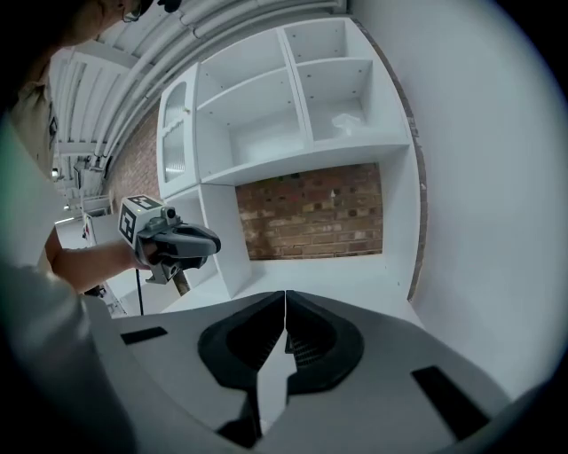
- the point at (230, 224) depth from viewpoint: 60.8 centimetres
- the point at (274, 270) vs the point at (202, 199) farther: The point at (274, 270)
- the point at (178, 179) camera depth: 45.5 centimetres
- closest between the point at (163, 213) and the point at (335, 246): The point at (163, 213)
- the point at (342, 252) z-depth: 69.4 centimetres
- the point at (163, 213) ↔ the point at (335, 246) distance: 71.7 centimetres
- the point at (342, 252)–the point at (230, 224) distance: 59.7 centimetres
